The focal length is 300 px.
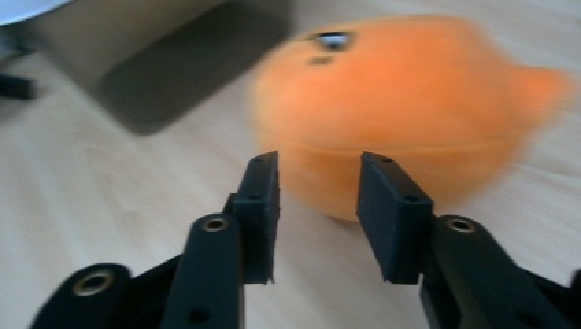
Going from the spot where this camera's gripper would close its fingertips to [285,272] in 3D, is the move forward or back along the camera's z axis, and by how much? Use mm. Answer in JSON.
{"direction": "forward", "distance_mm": 70}

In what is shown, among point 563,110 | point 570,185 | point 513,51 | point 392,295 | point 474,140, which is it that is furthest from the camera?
point 513,51

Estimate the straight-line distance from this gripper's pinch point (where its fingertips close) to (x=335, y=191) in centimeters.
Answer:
4.3

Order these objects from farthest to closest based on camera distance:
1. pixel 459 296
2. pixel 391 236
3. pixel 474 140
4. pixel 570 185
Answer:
pixel 570 185 > pixel 474 140 > pixel 391 236 > pixel 459 296

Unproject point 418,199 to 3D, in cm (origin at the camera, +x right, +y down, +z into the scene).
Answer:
(3.2, 0.9, 7.5)

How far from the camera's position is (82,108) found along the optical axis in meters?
0.291

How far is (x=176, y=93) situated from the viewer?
11.13 inches

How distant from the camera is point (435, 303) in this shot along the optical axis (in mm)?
66

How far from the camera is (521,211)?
18.3 centimetres

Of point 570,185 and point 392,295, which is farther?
point 570,185

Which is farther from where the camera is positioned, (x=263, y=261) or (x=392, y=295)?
(x=392, y=295)

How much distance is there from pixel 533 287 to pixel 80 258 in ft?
0.809

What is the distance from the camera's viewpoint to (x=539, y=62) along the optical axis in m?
0.246

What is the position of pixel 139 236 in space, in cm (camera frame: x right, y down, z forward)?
(-10.6, 5.1, 20.9)

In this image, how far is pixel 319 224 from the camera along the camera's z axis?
0.643ft

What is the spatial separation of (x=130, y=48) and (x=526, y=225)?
38.5cm

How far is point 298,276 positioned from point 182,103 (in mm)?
187

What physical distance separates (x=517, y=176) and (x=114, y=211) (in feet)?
0.934

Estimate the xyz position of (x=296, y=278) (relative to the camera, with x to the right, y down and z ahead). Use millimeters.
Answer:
(4, 69, 179)

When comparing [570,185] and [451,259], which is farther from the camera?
[570,185]

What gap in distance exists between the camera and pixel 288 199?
0.684 feet

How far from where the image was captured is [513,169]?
0.651ft

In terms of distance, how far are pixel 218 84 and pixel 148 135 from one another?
0.257 feet

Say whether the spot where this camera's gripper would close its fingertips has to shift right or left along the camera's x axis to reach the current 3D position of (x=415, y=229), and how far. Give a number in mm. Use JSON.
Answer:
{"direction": "right", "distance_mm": 23}

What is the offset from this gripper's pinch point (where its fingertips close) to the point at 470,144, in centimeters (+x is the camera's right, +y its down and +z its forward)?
(7.0, -1.5, 1.7)

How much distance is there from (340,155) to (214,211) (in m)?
0.119

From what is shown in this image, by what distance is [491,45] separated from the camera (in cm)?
26.4
